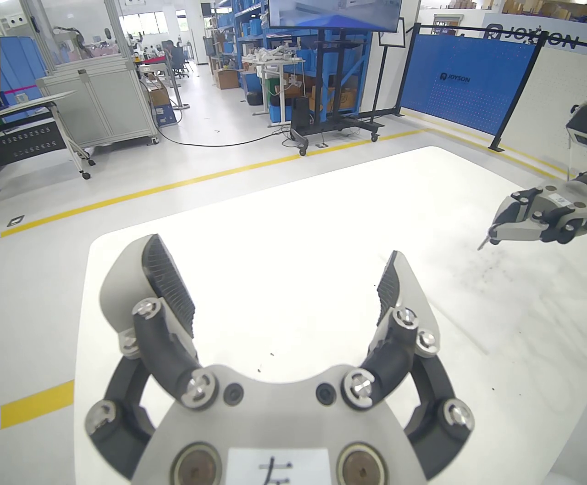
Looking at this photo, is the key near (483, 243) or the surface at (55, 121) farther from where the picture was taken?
The surface at (55, 121).
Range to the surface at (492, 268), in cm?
That's 35.7 cm.
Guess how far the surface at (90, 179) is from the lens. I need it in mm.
Estimated at 2138 mm.
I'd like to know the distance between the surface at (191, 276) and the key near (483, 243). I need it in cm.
My estimate is 51.8 cm.
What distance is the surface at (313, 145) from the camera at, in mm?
Approximately 2511 mm.
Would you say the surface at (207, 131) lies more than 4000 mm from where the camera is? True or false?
false
